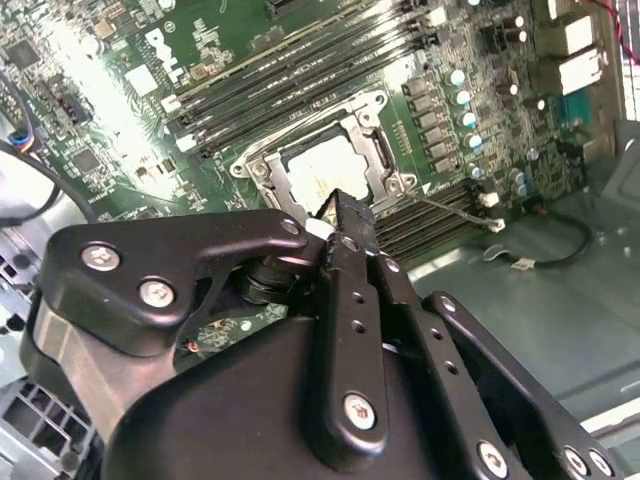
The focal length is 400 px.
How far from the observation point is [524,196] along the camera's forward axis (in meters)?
0.269

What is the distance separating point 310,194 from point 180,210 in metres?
0.082

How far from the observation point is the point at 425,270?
28.6 cm

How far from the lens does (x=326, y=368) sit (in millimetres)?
71

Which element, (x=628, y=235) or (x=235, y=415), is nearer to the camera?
(x=235, y=415)

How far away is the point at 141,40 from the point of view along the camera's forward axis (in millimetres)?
208

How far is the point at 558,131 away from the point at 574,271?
0.097m

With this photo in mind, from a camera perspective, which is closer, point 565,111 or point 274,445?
point 274,445

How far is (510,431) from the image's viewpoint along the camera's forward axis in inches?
3.76

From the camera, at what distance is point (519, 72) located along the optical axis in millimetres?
240

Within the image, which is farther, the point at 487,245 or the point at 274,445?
the point at 487,245

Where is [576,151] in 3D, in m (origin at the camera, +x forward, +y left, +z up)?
(0.248, -0.163, 0.054)

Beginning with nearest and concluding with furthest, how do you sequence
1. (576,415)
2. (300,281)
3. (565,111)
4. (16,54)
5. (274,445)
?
(274,445)
(300,281)
(576,415)
(16,54)
(565,111)

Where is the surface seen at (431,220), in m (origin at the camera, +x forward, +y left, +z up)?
(0.272, -0.078, 0.011)

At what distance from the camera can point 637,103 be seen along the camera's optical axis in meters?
0.210

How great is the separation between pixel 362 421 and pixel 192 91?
0.197 m

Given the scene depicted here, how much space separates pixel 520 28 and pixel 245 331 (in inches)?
10.43

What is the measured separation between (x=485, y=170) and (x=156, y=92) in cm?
21.0

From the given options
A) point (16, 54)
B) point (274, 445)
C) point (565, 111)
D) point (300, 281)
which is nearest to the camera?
point (274, 445)

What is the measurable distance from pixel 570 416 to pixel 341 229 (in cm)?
8.5

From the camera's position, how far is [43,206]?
0.780 feet

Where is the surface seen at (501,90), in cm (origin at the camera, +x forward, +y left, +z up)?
(24.0, -11.2, 8.9)

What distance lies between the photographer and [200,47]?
21.3 centimetres
